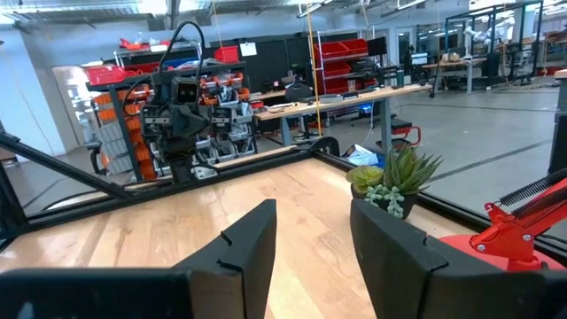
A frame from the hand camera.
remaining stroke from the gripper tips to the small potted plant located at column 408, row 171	279 mm
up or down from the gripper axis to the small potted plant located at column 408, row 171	Down
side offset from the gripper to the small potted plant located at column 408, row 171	Right 164 mm
